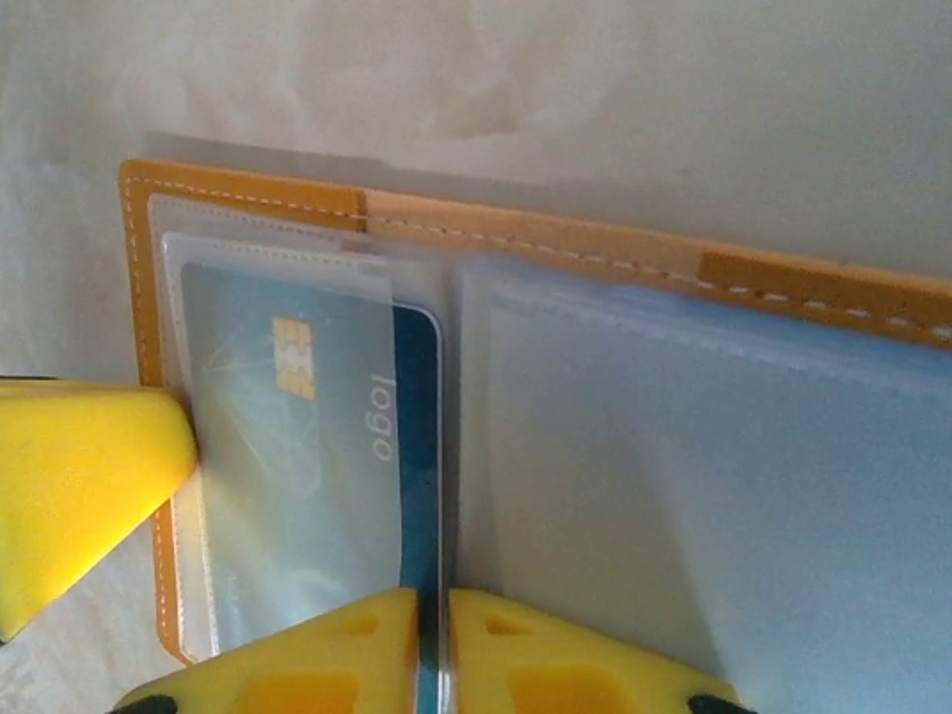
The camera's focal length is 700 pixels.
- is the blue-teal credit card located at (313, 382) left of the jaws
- Yes
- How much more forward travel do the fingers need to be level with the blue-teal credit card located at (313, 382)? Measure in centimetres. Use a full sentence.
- The forward distance from the fingertips along the approach axis to the blue-teal credit card located at (313, 382) is 2.3 centimetres.
